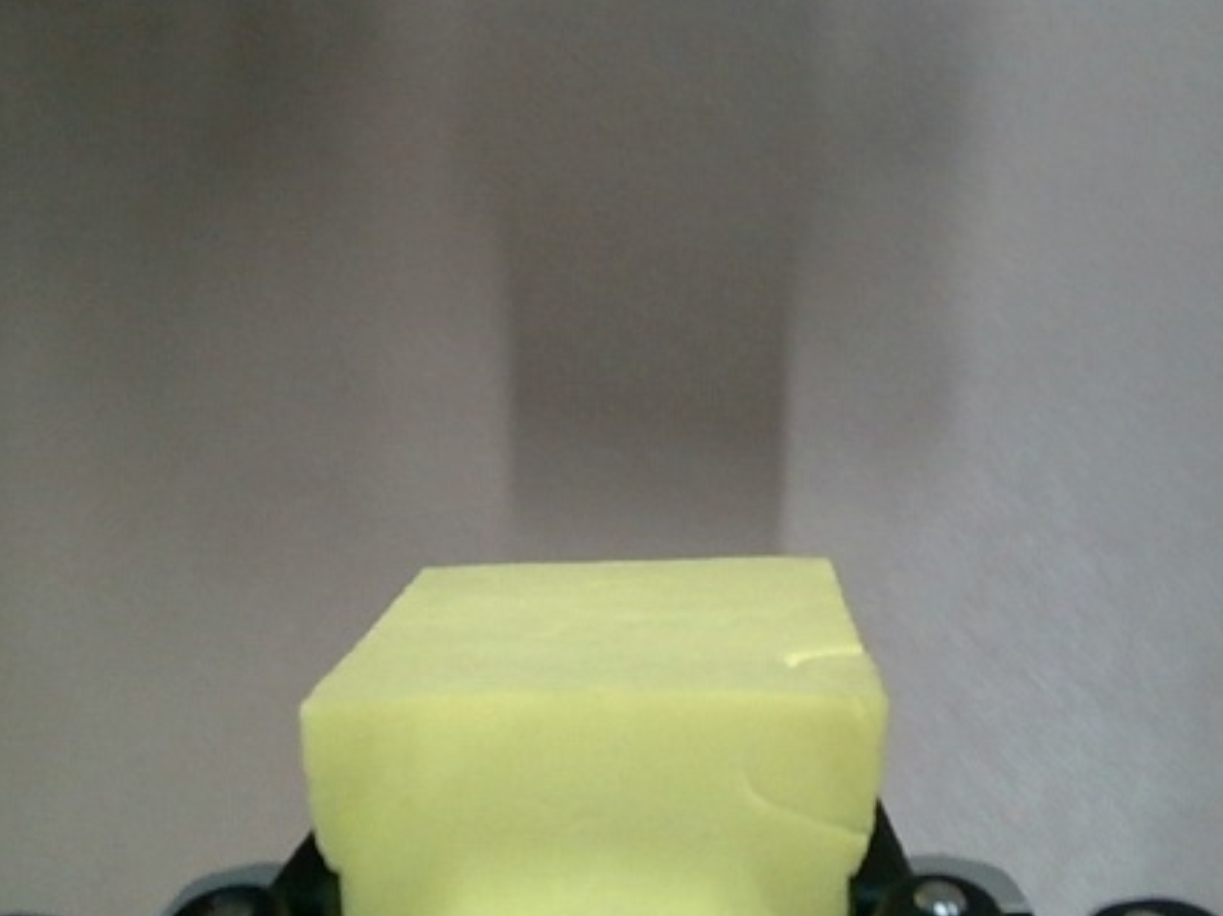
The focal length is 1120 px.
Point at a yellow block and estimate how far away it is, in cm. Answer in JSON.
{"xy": [597, 778], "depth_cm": 11.5}
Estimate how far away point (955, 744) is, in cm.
26.4
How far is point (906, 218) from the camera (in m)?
0.254
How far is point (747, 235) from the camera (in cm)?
26.0
